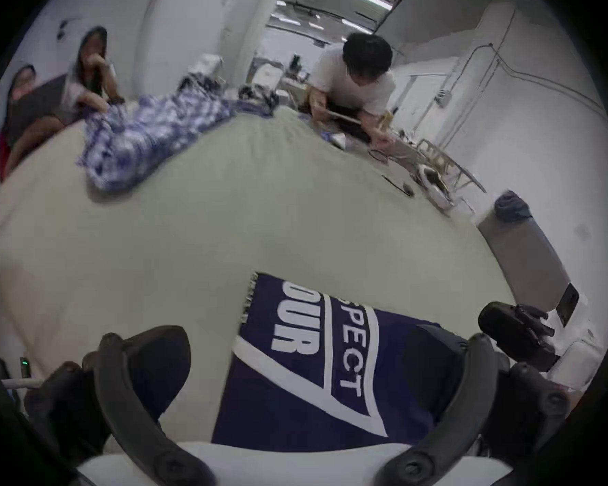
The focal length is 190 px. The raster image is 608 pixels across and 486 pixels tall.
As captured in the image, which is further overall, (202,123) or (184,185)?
(202,123)

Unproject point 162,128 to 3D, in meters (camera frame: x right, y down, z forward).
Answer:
(-0.280, -0.227, 0.272)

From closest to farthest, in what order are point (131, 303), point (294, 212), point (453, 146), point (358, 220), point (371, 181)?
point (131, 303) < point (294, 212) < point (358, 220) < point (371, 181) < point (453, 146)

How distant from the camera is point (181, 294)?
6.79 inches

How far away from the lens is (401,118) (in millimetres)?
4300

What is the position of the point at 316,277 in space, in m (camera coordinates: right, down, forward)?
(0.017, 0.047, 0.258)

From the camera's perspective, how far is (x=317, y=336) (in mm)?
196

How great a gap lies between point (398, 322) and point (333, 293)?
11.2 cm

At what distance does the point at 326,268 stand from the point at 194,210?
20.7 cm

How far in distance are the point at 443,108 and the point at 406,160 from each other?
2.531 m

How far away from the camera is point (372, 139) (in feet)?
2.688

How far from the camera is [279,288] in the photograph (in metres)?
0.222

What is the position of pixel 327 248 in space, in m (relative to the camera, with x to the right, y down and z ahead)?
(0.037, 0.009, 0.303)

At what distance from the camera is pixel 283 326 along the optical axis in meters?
0.191

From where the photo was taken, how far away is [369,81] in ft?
1.966

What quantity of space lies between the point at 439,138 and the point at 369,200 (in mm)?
3773

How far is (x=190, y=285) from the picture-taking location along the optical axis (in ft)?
0.599

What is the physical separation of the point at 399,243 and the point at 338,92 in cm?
83.4

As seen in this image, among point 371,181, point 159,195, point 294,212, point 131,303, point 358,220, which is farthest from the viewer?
point 371,181

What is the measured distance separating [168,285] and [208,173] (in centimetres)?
21.6

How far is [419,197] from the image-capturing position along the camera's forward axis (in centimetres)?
70.8

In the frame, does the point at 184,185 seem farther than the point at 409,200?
No
